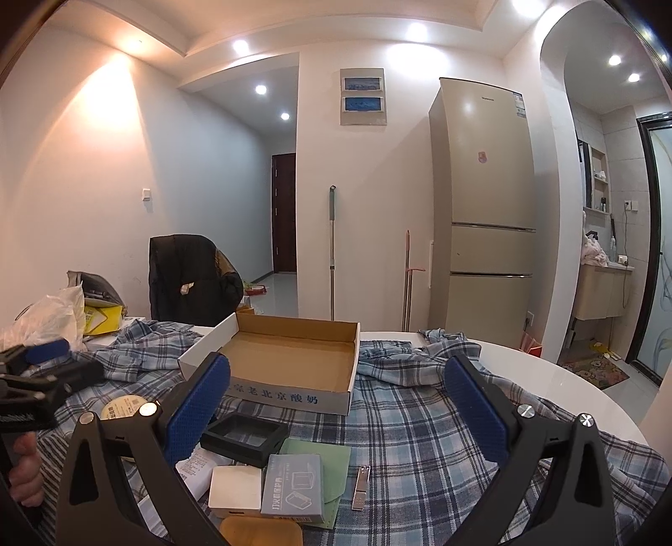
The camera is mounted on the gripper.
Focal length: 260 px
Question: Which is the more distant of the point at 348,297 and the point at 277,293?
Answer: The point at 277,293

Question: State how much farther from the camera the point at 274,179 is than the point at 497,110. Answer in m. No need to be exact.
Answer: 3.3 m

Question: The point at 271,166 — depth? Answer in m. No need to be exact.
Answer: 4.2 m

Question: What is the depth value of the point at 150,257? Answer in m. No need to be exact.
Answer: 1.3 m

